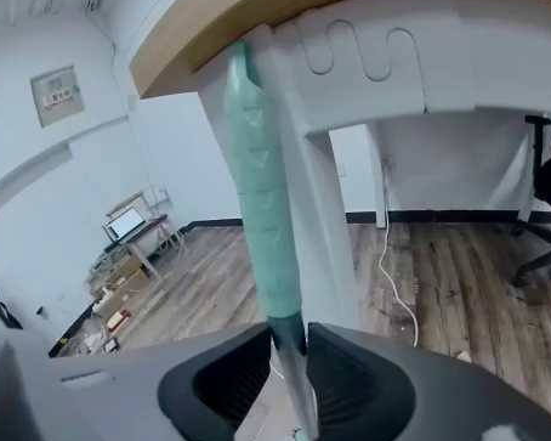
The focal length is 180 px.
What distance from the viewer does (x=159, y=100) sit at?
1.311 m

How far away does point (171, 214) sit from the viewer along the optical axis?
2001mm

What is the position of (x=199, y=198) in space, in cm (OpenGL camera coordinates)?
(-73.9, 21.7, -174.9)

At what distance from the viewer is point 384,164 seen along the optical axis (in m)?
0.817

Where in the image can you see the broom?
(259, 173)

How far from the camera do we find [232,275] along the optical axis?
1.109m

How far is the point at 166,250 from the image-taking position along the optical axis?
71.04 inches

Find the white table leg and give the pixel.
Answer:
[325, 173]

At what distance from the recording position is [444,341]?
0.389 m

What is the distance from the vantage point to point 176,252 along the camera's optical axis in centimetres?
169.3

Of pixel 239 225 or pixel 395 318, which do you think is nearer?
pixel 395 318

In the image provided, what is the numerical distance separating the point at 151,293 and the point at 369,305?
1.496m

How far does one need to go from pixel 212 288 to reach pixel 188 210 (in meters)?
1.184

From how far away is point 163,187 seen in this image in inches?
75.34

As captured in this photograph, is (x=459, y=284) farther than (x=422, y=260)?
No

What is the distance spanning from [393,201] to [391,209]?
5.6cm

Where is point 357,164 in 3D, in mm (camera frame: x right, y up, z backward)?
(427, 301, -903)

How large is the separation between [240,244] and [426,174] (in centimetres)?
127.6

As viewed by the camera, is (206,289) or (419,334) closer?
(419,334)
